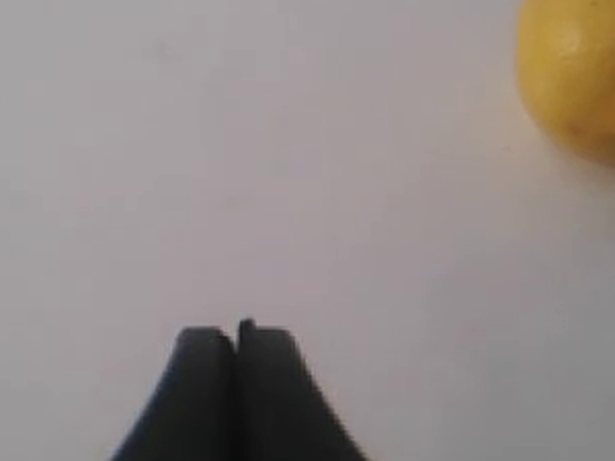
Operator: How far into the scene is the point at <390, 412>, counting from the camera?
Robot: ~23.9 cm.
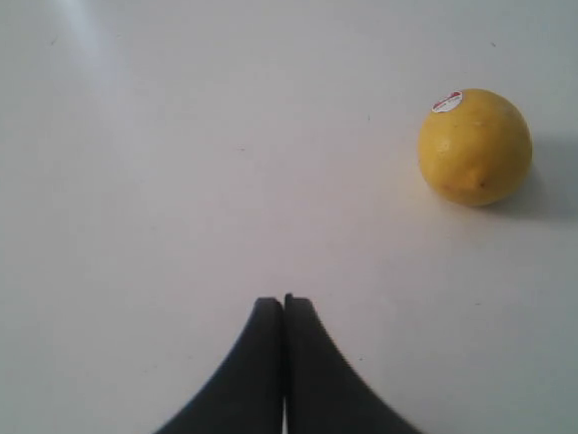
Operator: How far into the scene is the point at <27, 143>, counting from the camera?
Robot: ~33.9 cm.
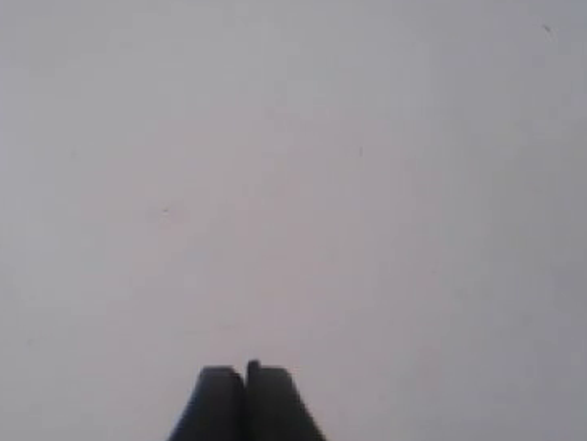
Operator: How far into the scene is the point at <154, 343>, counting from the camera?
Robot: ~27.8 cm.
